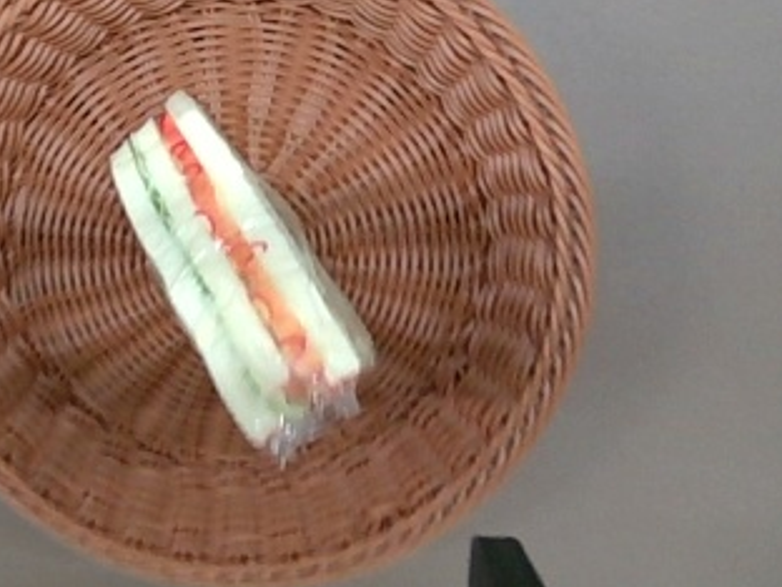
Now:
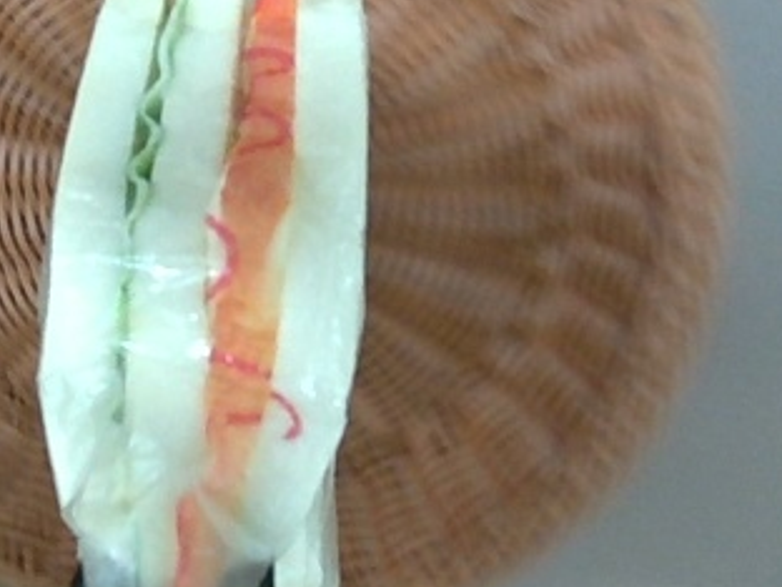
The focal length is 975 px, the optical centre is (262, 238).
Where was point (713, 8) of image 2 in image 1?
[532, 17]
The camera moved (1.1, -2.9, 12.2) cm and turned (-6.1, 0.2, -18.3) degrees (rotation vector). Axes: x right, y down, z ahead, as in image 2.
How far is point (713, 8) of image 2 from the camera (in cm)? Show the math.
In image 1: (532, 17)
Lens distortion: small
Without the rotation = (532, 17) rotated by (6.1, -0.2, 18.3) degrees = (609, 6)
Parallax in x = 609 - 713 = -104 px
Pixels from centre = 609 - 262 = 347 px
Depth = (focal length * move right - pixels from centre * move ahead) / parallax = (975 * 1.1 - 347 * 12.2) / (-104) = (1072.5 - 4233.4) / (-104) = -3160.9 / (-104) = 30.4 cm
